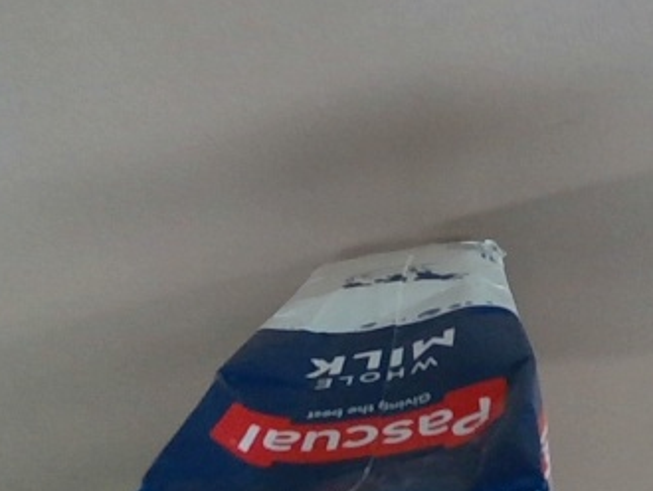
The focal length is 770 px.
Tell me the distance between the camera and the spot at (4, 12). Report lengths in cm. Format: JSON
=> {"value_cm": 35.5}
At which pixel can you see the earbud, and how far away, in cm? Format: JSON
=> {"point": null, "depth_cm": null}
